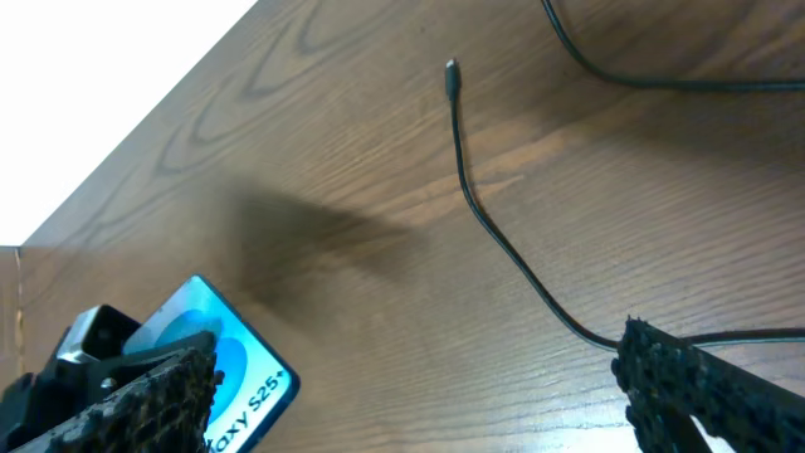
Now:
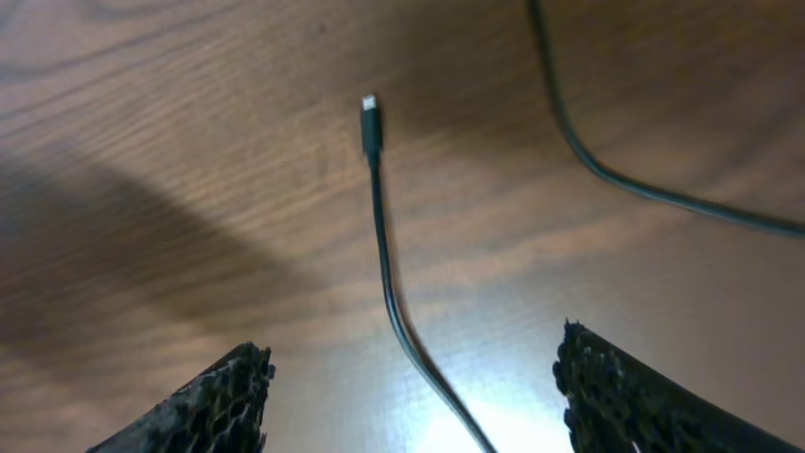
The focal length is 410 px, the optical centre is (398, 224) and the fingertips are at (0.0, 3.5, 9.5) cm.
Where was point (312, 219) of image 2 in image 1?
[417, 142]
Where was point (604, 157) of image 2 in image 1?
[606, 68]
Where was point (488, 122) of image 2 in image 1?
[524, 61]
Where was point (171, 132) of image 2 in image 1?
[339, 107]
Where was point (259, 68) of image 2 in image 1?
[387, 60]
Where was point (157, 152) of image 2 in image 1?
[332, 120]
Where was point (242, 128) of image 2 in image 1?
[378, 97]
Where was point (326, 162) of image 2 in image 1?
[425, 106]
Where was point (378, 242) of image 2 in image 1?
[457, 149]
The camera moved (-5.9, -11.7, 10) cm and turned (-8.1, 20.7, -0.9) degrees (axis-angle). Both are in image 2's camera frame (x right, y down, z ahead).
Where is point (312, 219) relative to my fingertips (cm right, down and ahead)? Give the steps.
Same point in image 1: (417, 142)
Lens distortion: small
With the camera's turn undone = (417, 142) rotated by (8.1, -20.7, 0.9) degrees = (264, 72)
Shift in y = 72 - 219 = -147 px
Pixels from centre = 72 - 224 = -152 px
Depth = (focal length * move down - pixels from centre * move ahead) / shift = (410 * (-11.7) - (-152) * 10) / (-147) = (-4797 - (-1520)) / (-147) = -3277 / (-147) = 22.3 cm
Right of the camera = (x - centre x) * depth / focal length = (312 - 398) * 22.3 / 410 = -4.7 cm
Down from the camera = (y - centre y) * depth / focal length = (219 - 224) * 22.3 / 410 = -0.3 cm
Offset = (right, down, depth) - fingertips = (-4.7, -0.3, 22.3) - (0.0, 3.5, 9.5) = (-4.7, -3.8, 12.8) cm
Between the fingers? no
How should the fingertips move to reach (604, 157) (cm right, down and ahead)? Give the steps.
Same point in image 1: (606, 68)
Lens distortion: small
With the camera's turn undone = (606, 68) rotated by (8.1, -20.7, 0.9) degrees = (452, 21)
Shift in x = 452 - 604 = -152 px
Pixels from centre = 452 - 398 = 54 px
Depth = (focal length * move right - pixels from centre * move ahead) / shift = (410 * (-5.9) - 54 * 10) / (-152) = (-2419 - 540) / (-152) = -2959 / (-152) = 19.5 cm
Right of the camera = (x - centre x) * depth / focal length = (604 - 398) * 19.5 / 410 = 9.8 cm
Down from the camera = (y - centre y) * depth / focal length = (157 - 224) * 19.5 / 410 = -3.2 cm
Offset = (right, down, depth) - fingertips = (9.8, -3.2, 19.5) - (0.0, 3.5, 9.5) = (9.8, -6.7, 10.0) cm
Between the fingers? no
